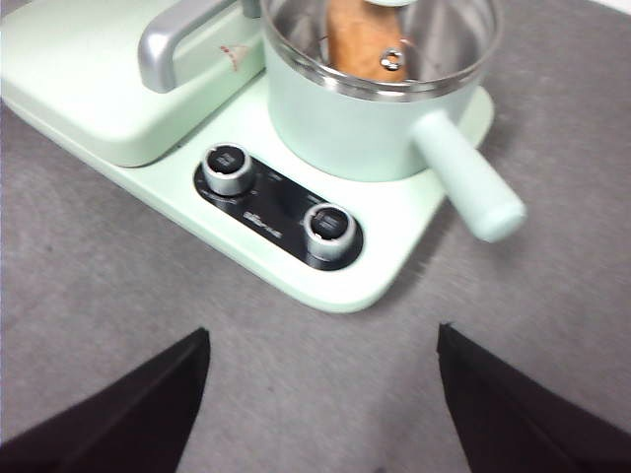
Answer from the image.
Q1. If the camera image were accidentally flipped horizontally once, which side of the gripper would the chrome handle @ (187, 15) be on, right or left? Answer in JSON.
A1. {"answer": "right"}

Q2. To start with the rightmost of the two items in the image, which should the arm pick up, the mint-green small steamer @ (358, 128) or the chrome handle? Answer in JSON.
A2. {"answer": "the mint-green small steamer"}

Q3. If y coordinates were measured upward from the bottom edge of the photo, which of the mint-green small steamer or the chrome handle would have the larger y? Answer in JSON.
A3. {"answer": "the chrome handle"}

